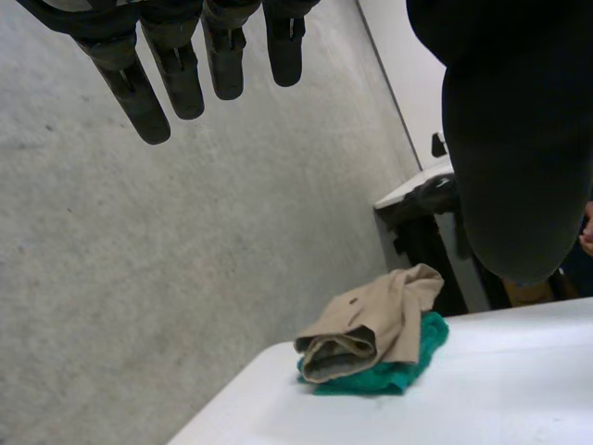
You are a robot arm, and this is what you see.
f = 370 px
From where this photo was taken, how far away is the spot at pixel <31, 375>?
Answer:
0.518 m
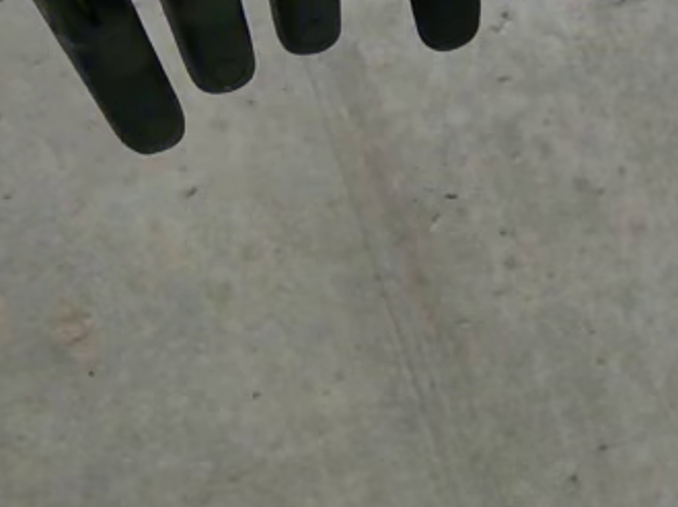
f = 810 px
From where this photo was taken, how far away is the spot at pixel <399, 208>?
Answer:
0.700 m
